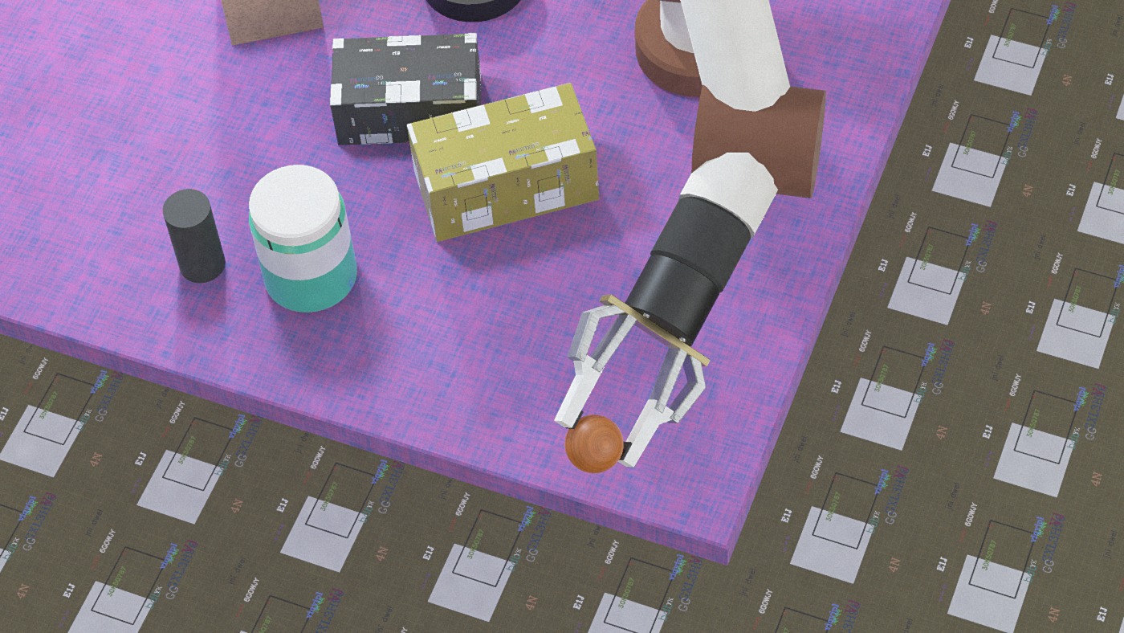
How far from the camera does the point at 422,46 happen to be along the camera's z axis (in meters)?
2.155

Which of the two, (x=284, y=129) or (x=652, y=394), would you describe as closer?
(x=652, y=394)

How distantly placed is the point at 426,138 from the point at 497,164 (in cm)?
6.4

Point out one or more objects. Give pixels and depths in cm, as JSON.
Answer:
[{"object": "jar", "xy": [302, 238], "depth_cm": 199.5}, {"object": "cylinder", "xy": [193, 235], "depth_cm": 204.7}]

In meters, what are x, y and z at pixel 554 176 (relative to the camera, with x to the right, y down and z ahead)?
(-0.006, -0.113, 2.085)

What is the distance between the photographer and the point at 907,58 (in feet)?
7.206

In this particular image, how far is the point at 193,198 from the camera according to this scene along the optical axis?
2052 millimetres

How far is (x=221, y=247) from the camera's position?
6.868 feet

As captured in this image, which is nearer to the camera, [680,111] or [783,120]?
[783,120]

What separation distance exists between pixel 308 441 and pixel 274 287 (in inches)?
35.81

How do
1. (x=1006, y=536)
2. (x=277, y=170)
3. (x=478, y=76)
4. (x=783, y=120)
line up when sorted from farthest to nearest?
(x=1006, y=536) → (x=478, y=76) → (x=277, y=170) → (x=783, y=120)

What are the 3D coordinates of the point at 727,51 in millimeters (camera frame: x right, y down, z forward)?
(121, -193, 1877)

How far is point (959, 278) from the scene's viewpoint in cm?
303.2

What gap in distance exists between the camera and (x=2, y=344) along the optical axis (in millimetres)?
3044

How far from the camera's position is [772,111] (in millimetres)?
1887

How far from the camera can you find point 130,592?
285.4 centimetres

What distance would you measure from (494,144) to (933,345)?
3.414 ft

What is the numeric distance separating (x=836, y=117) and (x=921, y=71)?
0.103 metres
